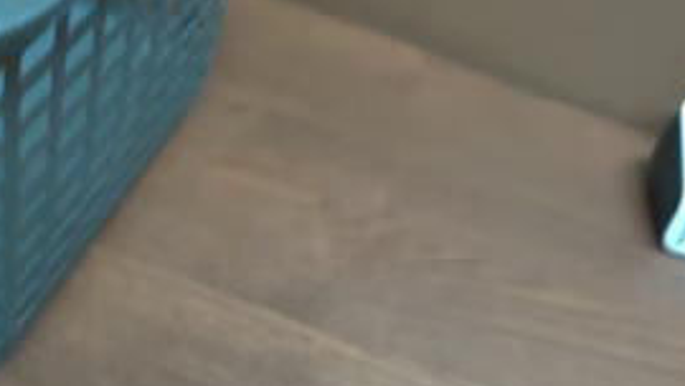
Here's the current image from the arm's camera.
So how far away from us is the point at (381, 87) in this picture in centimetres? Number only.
76.6
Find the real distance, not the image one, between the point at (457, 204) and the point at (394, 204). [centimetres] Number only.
5.6
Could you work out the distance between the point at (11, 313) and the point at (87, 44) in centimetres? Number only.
15.1
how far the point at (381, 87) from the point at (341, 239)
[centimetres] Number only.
20.3
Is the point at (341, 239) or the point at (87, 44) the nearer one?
point at (87, 44)
